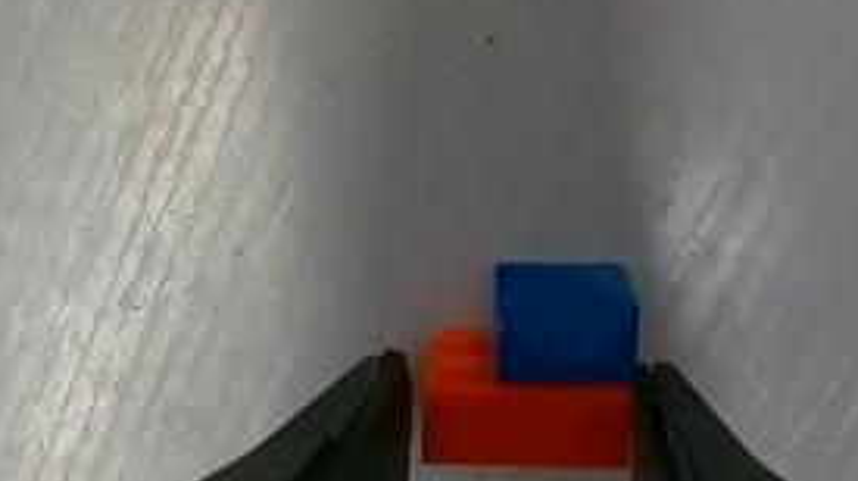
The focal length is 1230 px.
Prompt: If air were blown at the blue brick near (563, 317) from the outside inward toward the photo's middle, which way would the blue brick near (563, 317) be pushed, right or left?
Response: Left

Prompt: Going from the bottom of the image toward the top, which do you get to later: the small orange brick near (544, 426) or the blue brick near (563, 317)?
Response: The blue brick

